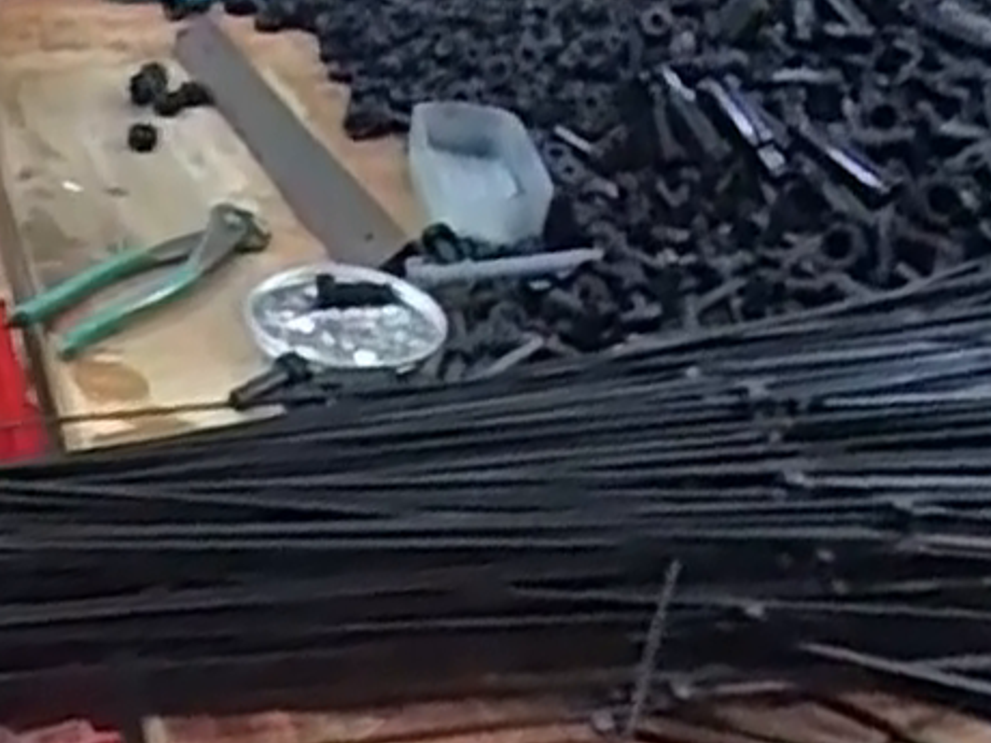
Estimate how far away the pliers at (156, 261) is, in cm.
77.3
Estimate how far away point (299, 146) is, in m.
0.928
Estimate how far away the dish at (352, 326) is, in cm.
75.8
